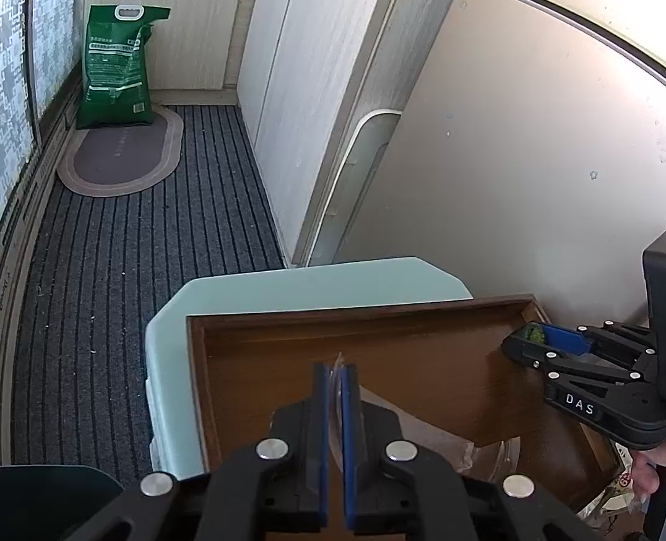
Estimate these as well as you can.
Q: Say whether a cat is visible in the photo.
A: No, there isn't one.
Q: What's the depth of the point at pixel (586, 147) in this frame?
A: around 256 millimetres
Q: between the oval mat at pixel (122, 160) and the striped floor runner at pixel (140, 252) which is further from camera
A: the oval mat
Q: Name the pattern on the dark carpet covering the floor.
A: Parallel stripes
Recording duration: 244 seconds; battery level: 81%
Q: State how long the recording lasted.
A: The recording lasted 244 seconds.
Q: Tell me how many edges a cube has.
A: A cube has 12 edges.
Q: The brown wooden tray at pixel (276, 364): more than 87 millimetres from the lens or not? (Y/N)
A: Y
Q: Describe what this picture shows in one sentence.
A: Black gripper jaws hold a piece of clear plastic over a brown wooden tray on a pale green surface, with another gripper at the right and a carpeted floor with a green bag behind.
